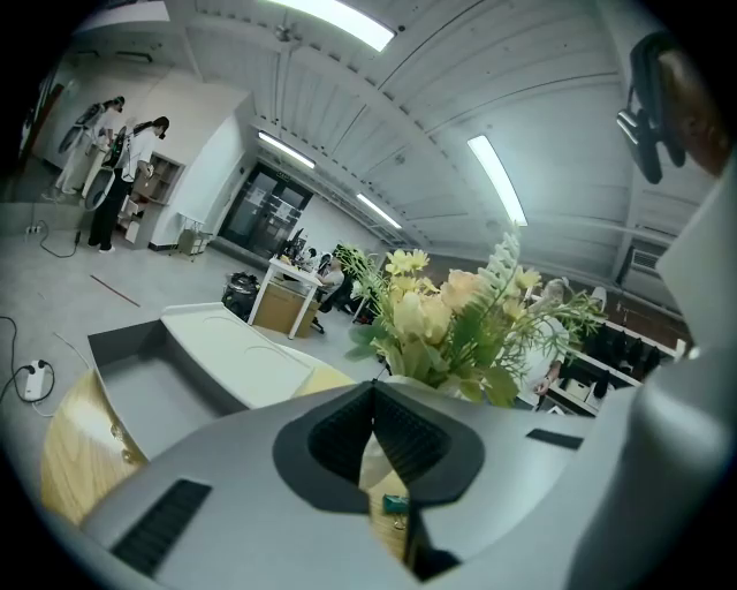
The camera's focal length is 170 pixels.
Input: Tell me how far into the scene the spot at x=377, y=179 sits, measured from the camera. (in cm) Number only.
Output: 292.6
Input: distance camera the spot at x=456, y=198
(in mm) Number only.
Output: 2349
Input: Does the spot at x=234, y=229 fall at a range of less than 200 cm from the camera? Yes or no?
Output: no
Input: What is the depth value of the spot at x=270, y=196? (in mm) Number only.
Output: 3669
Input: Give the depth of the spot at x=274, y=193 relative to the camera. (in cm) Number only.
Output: 368.7
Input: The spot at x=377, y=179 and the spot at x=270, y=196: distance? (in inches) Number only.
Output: 108.0
